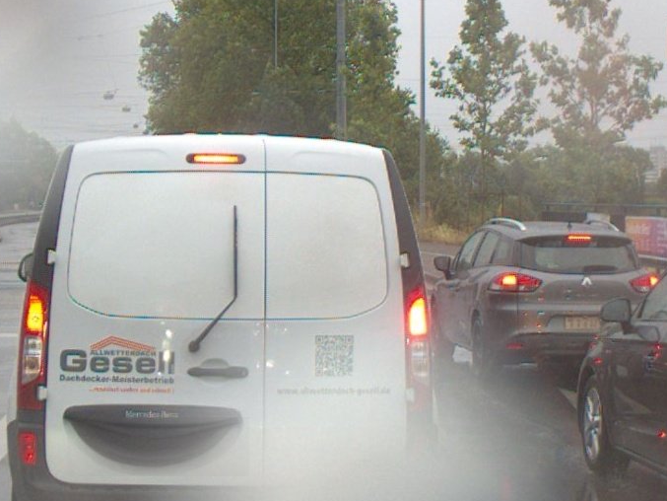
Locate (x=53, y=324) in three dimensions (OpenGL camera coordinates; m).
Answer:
(-1.08, -0.27, -6.10)

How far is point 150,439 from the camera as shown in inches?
243

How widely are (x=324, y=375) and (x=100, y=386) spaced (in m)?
0.87

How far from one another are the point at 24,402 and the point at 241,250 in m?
1.01

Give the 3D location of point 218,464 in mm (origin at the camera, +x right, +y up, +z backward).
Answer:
(-442, -778, -6106)

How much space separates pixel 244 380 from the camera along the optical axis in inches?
242

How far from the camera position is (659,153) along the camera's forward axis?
78.8 ft

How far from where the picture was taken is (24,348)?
20.0ft

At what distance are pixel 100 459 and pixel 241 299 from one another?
2.61 ft

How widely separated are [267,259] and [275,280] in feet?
0.27

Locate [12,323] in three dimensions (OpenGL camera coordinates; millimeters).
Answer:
(-1242, -271, -6101)

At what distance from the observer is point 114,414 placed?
6.11 m

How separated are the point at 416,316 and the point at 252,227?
0.71 m

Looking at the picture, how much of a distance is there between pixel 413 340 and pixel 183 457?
3.25 ft

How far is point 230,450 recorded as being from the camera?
6098 millimetres

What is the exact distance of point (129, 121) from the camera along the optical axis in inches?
243

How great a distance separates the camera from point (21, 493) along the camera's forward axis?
19.8 ft

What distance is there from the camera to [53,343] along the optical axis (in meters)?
6.13
